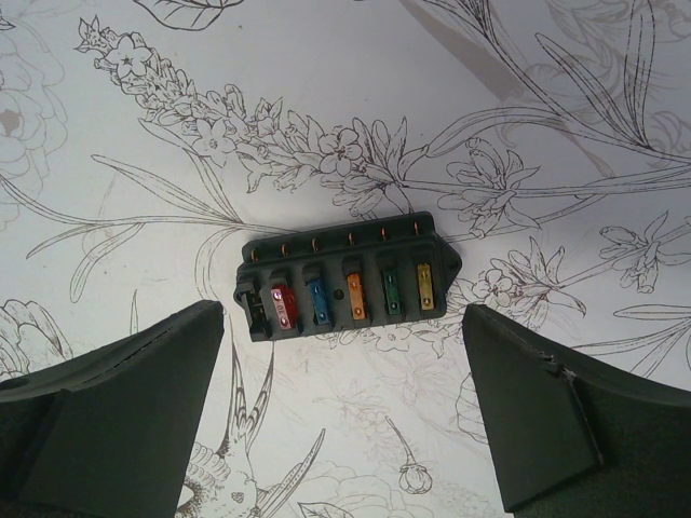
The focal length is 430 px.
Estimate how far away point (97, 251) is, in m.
0.227
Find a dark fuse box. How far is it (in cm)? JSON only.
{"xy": [380, 272], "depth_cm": 18.1}
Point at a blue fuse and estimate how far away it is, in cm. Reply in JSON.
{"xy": [320, 304], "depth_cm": 18.3}
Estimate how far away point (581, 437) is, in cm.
7.6
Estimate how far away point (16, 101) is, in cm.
20.9
